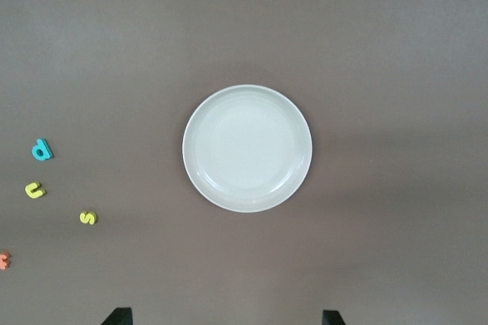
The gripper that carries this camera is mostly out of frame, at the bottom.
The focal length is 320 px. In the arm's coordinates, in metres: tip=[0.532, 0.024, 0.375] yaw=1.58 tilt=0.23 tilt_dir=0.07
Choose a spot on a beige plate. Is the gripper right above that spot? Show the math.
Beige plate: pixel (246, 148)
Spot straight below the gripper: (238, 158)
Error right in the image: about 0.013 m
Error up in the image: about 0.017 m
Image right, in the arm's axes = (cos(yaw), sin(yaw)) = (cos(1.58), sin(1.58)) = (-0.009, 1.000)
Image up, in the arm's axes = (-sin(yaw), cos(yaw)) = (-1.000, -0.009)
Move = error right * image right + error up * image up = 0.013 * (-0.009, 1.000) + 0.017 * (-1.000, -0.009) = (-0.017, 0.013) m
New position = tip + move = (0.532, 0.024) + (-0.017, 0.013) = (0.515, 0.037) m
Distance to move = sqrt((-0.017)^2 + 0.013^2) = 0.021 m
Lined up (within 0.02 m)? 0.021 >= 0.02, so no
